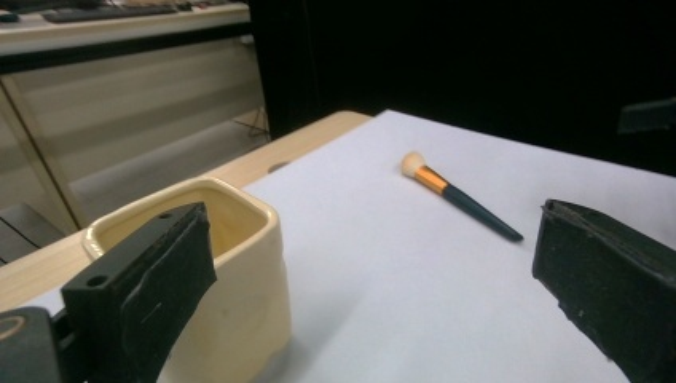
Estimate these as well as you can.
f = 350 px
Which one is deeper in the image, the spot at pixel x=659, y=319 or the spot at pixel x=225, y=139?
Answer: The spot at pixel x=225, y=139.
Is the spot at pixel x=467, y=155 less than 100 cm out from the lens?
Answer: Yes.
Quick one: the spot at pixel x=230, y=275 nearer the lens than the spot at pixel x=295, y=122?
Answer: Yes.
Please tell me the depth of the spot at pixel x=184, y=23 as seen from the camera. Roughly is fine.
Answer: 110 cm.
